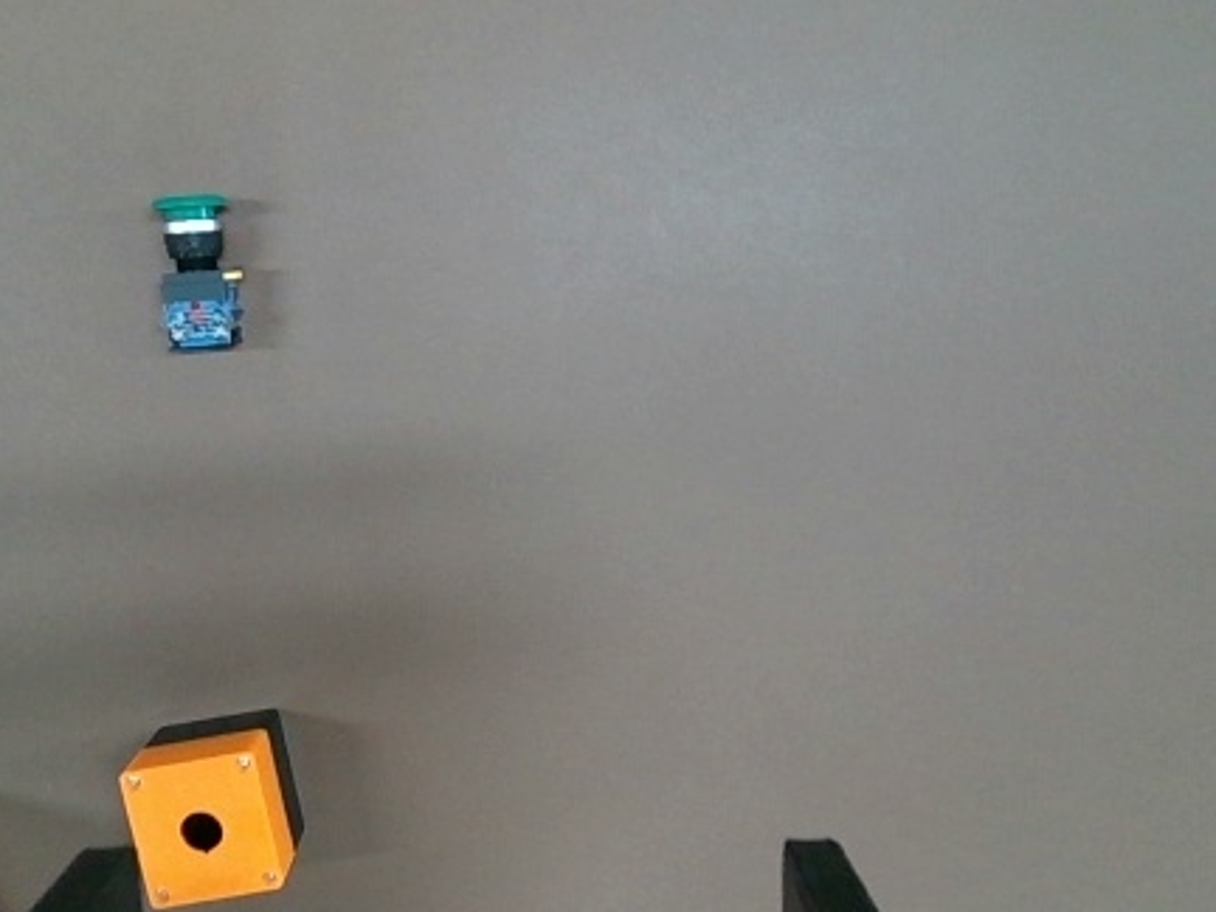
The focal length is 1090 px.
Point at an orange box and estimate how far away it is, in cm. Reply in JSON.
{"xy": [206, 792], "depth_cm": 56.6}
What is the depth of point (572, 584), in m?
0.616
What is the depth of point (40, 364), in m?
0.592
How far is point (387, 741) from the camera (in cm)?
62.9
